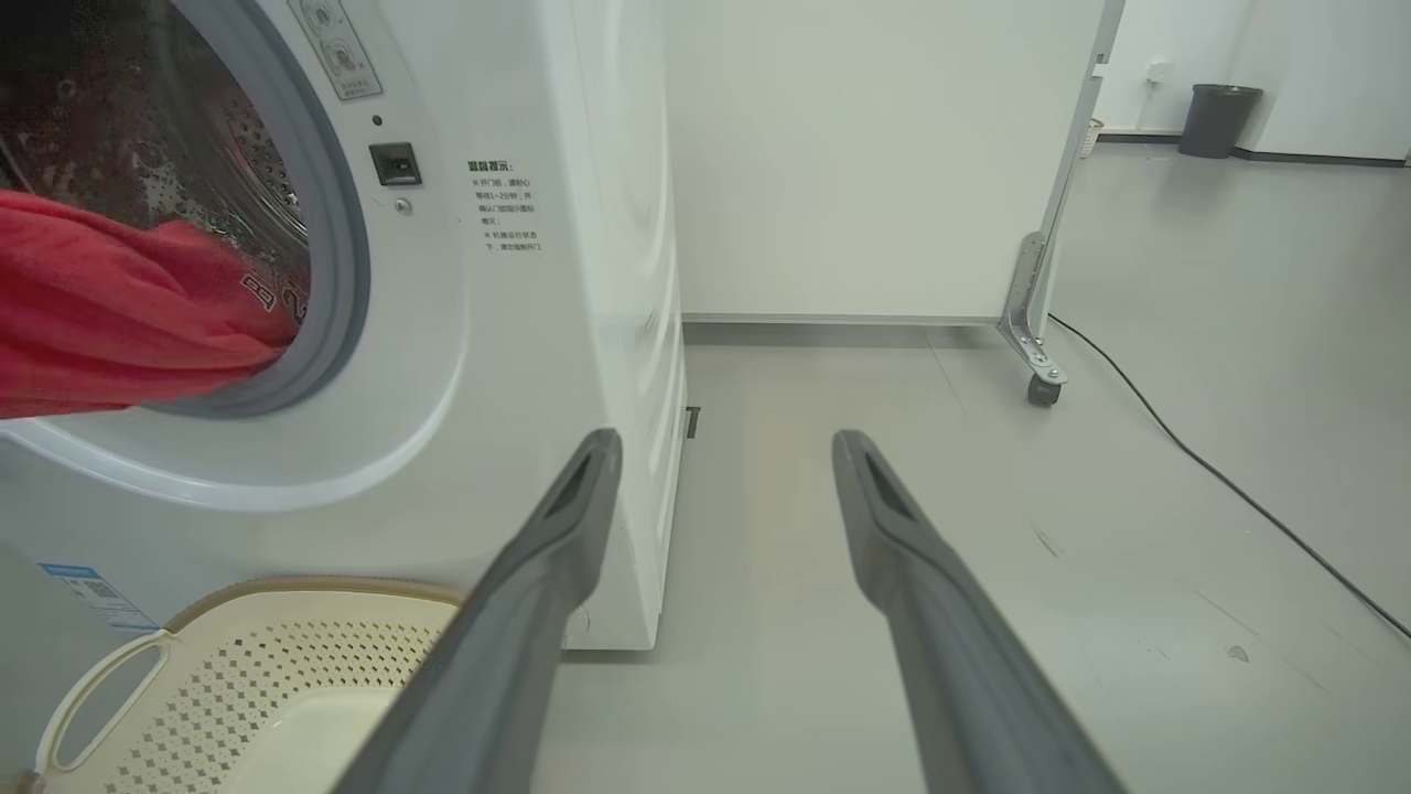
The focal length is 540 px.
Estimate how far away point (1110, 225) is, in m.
1.573
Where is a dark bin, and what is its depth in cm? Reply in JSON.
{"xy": [1219, 120], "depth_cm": 255.8}
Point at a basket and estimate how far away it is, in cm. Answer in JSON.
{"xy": [255, 683], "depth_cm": 46.9}
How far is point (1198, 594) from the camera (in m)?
0.567
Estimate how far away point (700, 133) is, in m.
0.780
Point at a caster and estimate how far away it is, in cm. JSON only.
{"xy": [1036, 385], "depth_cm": 83.0}
